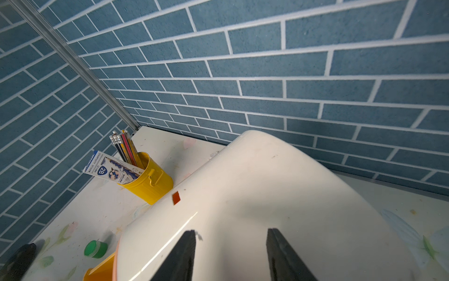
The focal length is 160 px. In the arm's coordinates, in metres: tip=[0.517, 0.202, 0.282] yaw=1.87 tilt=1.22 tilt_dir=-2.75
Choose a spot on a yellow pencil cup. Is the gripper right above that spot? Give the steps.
Yellow pencil cup: pixel (153, 183)
Where the gripper would land: (230, 238)
Gap right in the picture ~ -0.248 m
Gap up in the picture ~ 0.177 m
Picture right, in the arm's axes = (cos(yaw), sin(yaw)) = (cos(1.87), sin(1.87)) = (-0.295, 0.956)
Picture up, in the arm's axes = (-sin(yaw), cos(yaw)) = (-0.956, -0.295)
Move = gap right * picture right + gap up * picture up = -0.248 * (-0.295, 0.956) + 0.177 * (-0.956, -0.295) = (-0.096, -0.289) m
Goal = tip + move = (0.517, 0.202) + (-0.096, -0.289) = (0.421, -0.087) m
Length of the move = sqrt((-0.096)**2 + (-0.289)**2) = 0.305 m
Lined up (within 0.02 m)? 0.305 >= 0.02, so no
